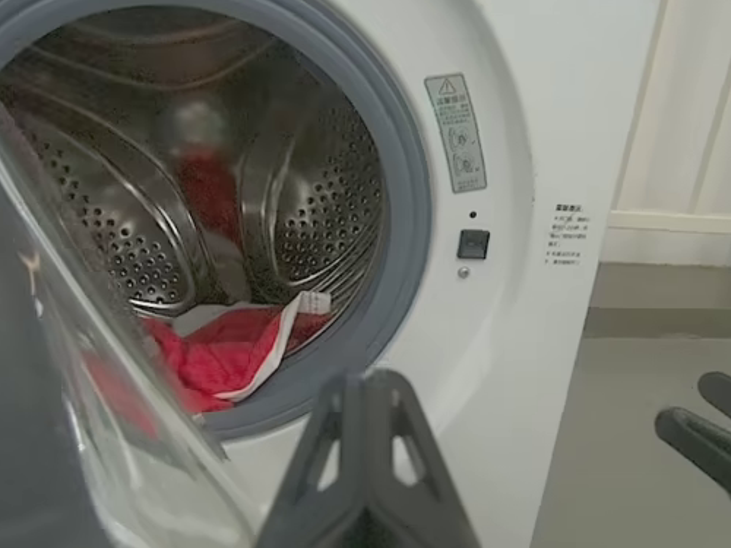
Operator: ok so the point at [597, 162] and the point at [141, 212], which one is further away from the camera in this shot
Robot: The point at [141, 212]
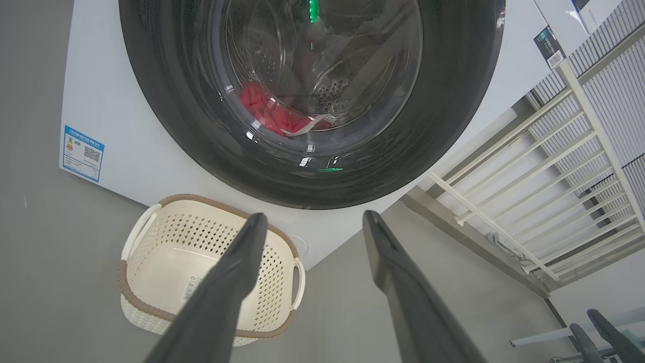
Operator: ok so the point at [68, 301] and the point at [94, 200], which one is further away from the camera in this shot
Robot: The point at [94, 200]
